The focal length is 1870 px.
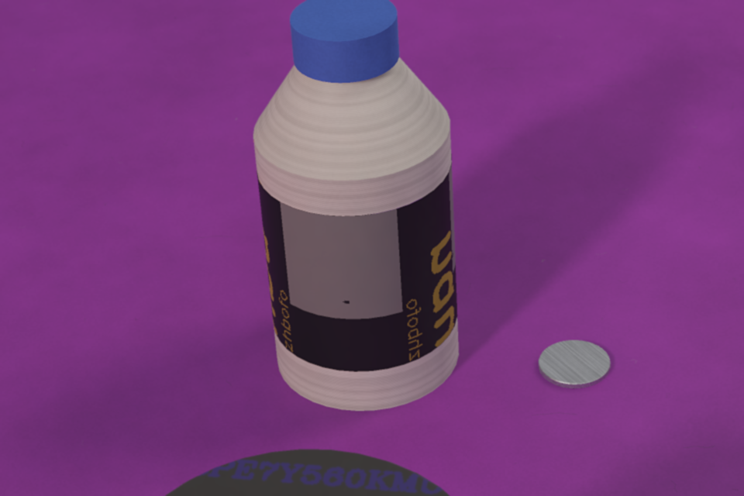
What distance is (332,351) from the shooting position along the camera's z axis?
1.812ft

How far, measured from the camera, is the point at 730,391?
561 millimetres

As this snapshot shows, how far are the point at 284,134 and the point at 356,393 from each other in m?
0.086

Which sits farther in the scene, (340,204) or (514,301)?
(514,301)

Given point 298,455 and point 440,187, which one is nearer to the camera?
point 298,455

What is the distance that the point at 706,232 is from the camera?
63.1 cm

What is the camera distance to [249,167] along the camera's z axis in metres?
0.682

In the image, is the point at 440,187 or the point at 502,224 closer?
the point at 440,187

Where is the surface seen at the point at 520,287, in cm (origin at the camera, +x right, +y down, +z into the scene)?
(4.9, 1.3, 61.1)

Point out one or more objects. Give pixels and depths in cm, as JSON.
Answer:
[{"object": "bottle", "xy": [357, 214], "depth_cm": 52.3}]

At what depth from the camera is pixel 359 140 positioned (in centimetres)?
51.7

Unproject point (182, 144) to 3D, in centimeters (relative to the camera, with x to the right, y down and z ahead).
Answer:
(-7.1, -3.9, 69.8)

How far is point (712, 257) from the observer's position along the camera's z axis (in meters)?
0.619

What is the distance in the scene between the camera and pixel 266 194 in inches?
21.17

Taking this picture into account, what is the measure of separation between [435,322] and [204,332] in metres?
0.085

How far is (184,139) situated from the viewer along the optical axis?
2.300ft

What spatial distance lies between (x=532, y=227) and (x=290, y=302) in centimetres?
12.0
